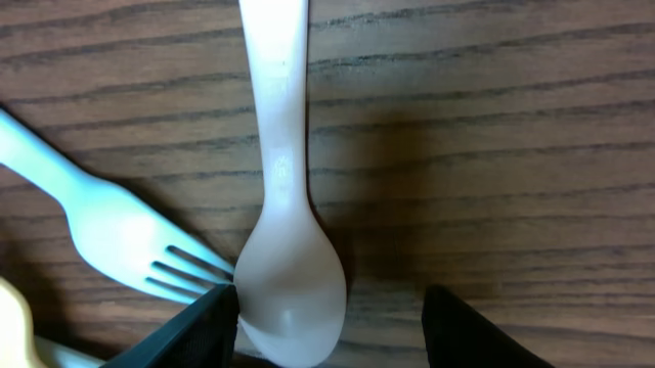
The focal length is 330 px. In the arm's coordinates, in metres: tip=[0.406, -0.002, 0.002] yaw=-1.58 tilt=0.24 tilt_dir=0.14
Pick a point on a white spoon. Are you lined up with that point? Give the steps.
White spoon: at (290, 280)
Where the gripper would land: (324, 296)
Gap right in the picture ≈ -0.010 m
Gap up in the picture ≈ 0.005 m
Picture right, in the arm's axes = (cos(yaw), sin(yaw)) = (cos(-1.58), sin(-1.58)) = (-0.009, -1.000)
Picture up, in the arm's axes = (-sin(yaw), cos(yaw)) = (1.000, -0.009)
Move = gap right × picture right + gap up × picture up = -0.010 × (-0.009, -1.000) + 0.005 × (1.000, -0.009) = (0.005, 0.010) m
Goal = tip + move = (0.406, -0.002) + (0.005, 0.010) = (0.411, 0.008) m
Length of the move = √(0.005² + 0.010²) = 0.011 m
Lined up (within 0.02 m)? 0.011 < 0.02, so yes
